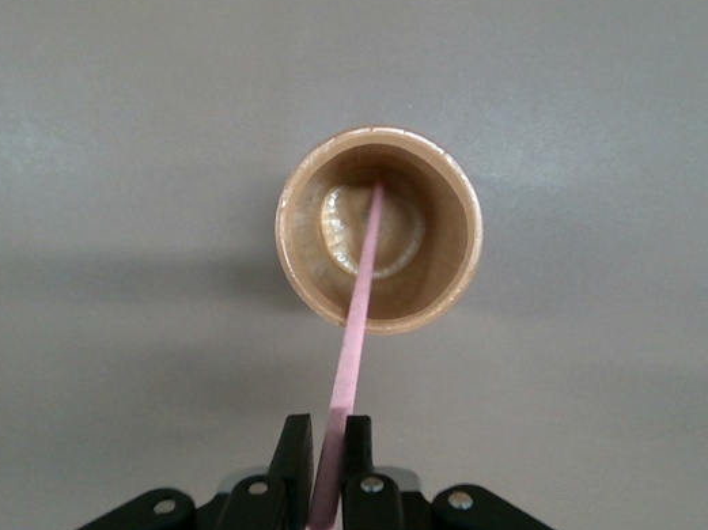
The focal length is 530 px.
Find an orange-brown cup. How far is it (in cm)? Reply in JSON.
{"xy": [431, 234], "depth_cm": 28.5}
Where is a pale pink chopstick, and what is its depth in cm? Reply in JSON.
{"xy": [325, 496], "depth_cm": 13.6}
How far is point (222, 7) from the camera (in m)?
0.317
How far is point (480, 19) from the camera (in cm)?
31.6
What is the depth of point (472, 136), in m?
0.322
